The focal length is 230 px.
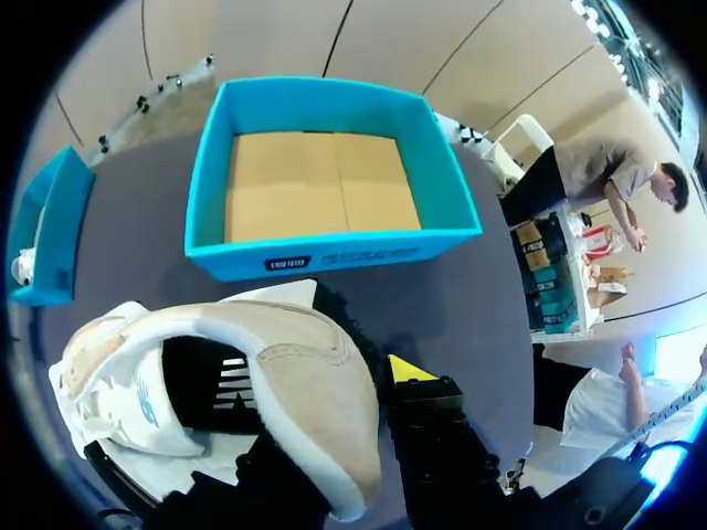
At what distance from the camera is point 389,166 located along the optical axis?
1.480ft

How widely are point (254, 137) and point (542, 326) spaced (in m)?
1.68

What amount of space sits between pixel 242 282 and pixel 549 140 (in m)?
1.95

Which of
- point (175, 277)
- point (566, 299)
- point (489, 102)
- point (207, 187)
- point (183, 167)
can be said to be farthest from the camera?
point (489, 102)

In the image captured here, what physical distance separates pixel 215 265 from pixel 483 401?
0.55 meters

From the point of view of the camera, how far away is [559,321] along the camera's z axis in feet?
3.42

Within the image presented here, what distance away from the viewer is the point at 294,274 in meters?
0.34

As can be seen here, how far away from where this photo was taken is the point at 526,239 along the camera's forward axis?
3.838ft

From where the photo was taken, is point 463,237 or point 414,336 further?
point 414,336

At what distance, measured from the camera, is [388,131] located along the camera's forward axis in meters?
0.45

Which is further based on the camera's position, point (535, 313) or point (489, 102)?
point (489, 102)

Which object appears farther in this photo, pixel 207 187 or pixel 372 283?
pixel 372 283

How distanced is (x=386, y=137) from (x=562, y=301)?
136.1cm

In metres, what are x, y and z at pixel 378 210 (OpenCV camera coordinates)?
(0.017, -0.112, 0.414)

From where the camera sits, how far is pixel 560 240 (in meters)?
0.99

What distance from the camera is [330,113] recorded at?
0.37 meters

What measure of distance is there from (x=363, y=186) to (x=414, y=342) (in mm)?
300

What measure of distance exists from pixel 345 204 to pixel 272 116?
0.23 m

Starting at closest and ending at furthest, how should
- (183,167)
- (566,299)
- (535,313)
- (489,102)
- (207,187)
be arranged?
(207,187) → (183,167) → (566,299) → (535,313) → (489,102)

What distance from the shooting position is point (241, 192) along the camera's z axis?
33.1 centimetres

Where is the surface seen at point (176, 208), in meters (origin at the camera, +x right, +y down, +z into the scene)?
(-0.333, -0.110, 0.288)

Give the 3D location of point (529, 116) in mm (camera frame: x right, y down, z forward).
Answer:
(1151, -1114, 1084)

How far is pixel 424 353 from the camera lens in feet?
1.27
